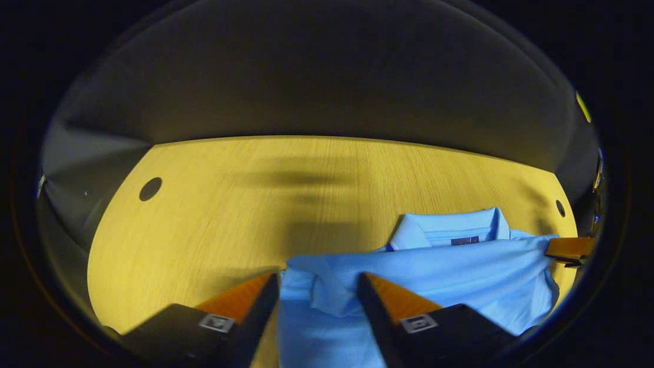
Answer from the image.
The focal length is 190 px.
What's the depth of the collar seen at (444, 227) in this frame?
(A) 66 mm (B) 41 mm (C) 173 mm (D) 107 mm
(C) 173 mm
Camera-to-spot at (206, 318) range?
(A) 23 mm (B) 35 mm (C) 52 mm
(C) 52 mm
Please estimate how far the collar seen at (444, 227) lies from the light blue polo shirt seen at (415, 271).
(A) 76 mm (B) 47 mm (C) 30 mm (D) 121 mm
(A) 76 mm
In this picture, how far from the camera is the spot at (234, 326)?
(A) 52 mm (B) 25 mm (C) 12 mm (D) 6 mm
(A) 52 mm
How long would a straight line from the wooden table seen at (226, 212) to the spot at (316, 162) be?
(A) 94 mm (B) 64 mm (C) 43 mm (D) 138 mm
(D) 138 mm
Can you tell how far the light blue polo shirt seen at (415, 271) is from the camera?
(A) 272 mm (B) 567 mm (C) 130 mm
(C) 130 mm
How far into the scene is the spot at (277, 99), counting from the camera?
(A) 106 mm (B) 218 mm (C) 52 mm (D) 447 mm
(B) 218 mm
